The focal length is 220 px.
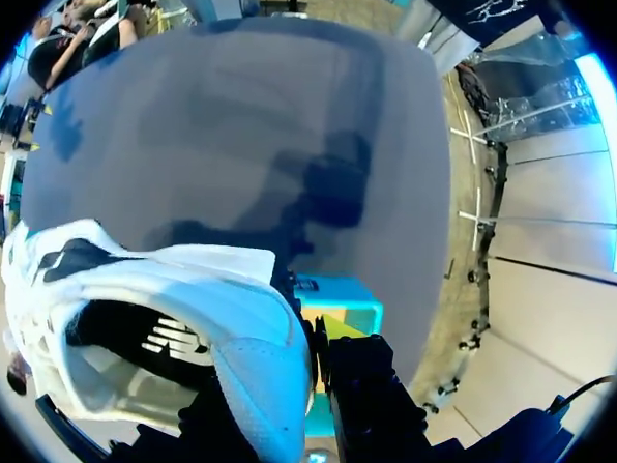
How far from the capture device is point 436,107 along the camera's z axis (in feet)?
1.392

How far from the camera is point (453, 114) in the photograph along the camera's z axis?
4.088ft

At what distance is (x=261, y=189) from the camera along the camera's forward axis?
0.394 m

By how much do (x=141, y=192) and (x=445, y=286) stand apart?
1.698 meters

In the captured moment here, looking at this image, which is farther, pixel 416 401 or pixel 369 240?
pixel 416 401

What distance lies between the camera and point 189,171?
1.239 ft

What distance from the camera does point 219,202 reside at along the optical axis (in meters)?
0.388

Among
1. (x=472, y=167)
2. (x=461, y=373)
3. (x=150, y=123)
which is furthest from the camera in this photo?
(x=461, y=373)

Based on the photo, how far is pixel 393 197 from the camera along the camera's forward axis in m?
0.421

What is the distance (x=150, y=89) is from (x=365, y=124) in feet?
1.739

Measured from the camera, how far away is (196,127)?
373 mm

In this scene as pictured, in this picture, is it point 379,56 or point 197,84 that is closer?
point 197,84

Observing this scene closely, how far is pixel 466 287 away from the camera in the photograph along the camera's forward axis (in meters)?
1.325

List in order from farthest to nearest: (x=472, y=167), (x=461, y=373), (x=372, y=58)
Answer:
(x=461, y=373)
(x=472, y=167)
(x=372, y=58)

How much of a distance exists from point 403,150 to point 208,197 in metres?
0.412

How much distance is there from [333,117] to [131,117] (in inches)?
19.23

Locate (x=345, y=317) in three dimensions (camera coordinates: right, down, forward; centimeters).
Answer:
(7.5, 17.4, 41.6)

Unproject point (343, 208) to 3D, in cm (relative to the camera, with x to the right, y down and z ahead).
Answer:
(6.6, -4.3, 41.1)

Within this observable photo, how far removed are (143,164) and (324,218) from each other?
41.3cm

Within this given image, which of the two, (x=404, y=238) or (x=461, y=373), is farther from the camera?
(x=461, y=373)

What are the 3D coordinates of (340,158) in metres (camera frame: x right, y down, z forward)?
(0.062, -0.141, 0.406)

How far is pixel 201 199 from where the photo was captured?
1.258 feet

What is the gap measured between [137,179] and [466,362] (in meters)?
2.539
